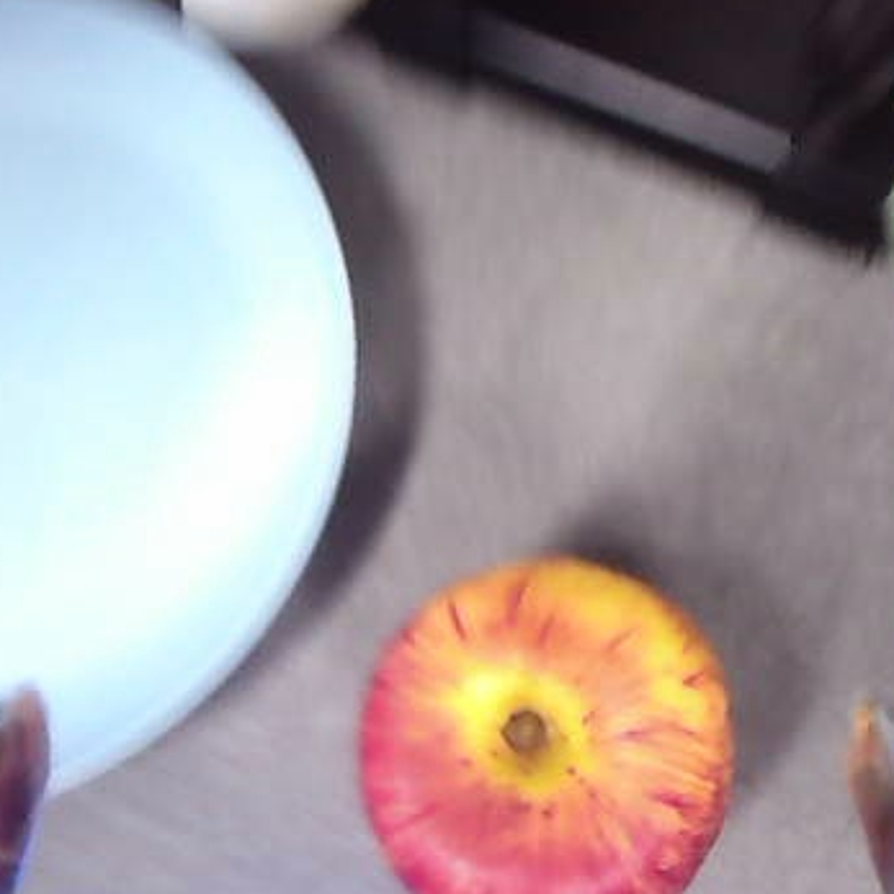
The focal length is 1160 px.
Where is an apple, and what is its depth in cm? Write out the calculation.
Position in the image: (547, 735)
Opposite edges: (361, 749), (732, 749)
Size in pixels = 732 − 361 = 371 px
True size ≈ 6.3 cm
Distance = focal length × true size ÷ size in pixels = 1160 × 6.3 ÷ 371 = 19.7 cm
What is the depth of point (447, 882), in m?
0.19
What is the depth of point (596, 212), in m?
0.27
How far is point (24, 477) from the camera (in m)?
0.27
